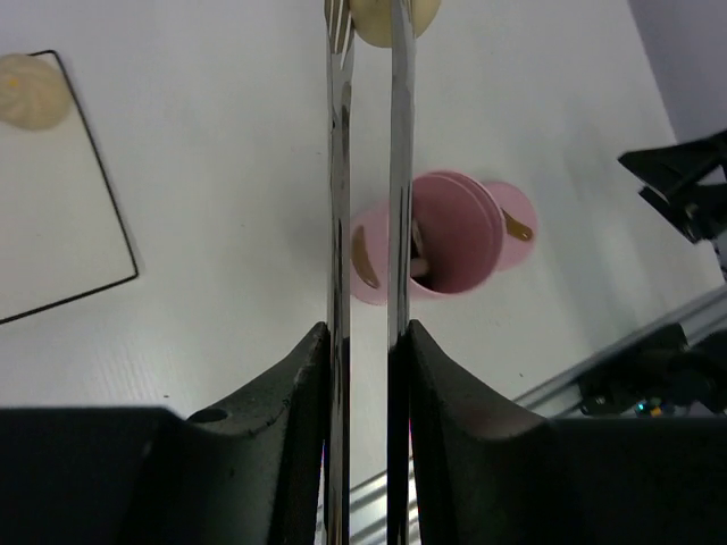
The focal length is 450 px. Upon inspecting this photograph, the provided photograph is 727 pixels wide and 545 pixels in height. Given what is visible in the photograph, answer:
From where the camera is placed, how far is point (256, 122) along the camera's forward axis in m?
0.466

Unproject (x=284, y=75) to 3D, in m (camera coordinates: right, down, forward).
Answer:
(-0.093, -0.217, 0.482)

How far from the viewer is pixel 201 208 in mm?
438

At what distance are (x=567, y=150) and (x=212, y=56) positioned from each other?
1.523 ft

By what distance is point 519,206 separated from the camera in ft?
1.780

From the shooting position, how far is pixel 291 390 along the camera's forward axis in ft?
0.291

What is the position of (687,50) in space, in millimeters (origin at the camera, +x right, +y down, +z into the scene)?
(492, -347, 681)

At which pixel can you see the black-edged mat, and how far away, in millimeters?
(68, 227), 393 millimeters

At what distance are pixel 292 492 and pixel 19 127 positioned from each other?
0.453 meters

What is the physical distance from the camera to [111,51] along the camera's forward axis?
0.425 metres

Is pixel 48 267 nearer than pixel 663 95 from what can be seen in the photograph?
Yes

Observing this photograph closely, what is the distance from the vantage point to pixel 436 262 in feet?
1.511

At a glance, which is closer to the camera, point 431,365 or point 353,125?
point 431,365

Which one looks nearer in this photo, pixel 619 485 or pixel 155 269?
pixel 619 485

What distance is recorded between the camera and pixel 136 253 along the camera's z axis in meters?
0.414

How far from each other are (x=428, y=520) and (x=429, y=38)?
0.584m

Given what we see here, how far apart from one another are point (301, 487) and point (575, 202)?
61.7cm

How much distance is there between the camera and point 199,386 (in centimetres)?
42.1
